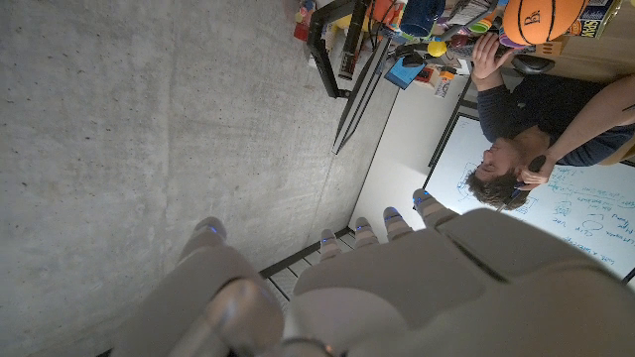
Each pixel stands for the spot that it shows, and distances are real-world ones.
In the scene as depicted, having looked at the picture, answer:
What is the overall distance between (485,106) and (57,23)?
153.3 cm

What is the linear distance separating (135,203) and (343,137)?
85.1 centimetres

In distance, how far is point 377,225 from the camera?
247.3 cm

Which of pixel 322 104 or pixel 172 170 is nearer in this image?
pixel 172 170

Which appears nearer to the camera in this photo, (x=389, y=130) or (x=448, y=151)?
(x=448, y=151)

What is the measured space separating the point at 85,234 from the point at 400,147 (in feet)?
7.557

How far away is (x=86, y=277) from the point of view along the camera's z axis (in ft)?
2.784

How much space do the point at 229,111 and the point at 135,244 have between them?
2.176ft

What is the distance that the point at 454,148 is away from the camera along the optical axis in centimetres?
169.0

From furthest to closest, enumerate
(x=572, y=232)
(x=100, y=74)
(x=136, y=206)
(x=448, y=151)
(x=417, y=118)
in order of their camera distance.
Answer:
(x=417, y=118) → (x=448, y=151) → (x=572, y=232) → (x=136, y=206) → (x=100, y=74)

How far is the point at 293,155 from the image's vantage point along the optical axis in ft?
4.793

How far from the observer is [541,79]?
909mm

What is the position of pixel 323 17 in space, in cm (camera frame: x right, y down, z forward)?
(1.7, -51.2, 71.1)

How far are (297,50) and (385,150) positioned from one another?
1.516 meters

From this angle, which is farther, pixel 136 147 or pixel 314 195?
pixel 314 195

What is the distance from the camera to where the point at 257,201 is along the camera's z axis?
1389mm

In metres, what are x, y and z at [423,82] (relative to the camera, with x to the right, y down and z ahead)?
(0.859, -0.806, 1.805)

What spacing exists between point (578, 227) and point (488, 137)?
0.795 m

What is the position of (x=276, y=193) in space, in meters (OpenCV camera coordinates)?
(-0.287, 0.027, 1.493)

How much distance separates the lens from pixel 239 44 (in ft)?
3.022

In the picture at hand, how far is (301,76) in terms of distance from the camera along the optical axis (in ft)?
4.075

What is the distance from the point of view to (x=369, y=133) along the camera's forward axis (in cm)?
217.7

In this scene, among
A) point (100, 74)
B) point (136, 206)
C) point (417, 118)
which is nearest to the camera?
point (100, 74)
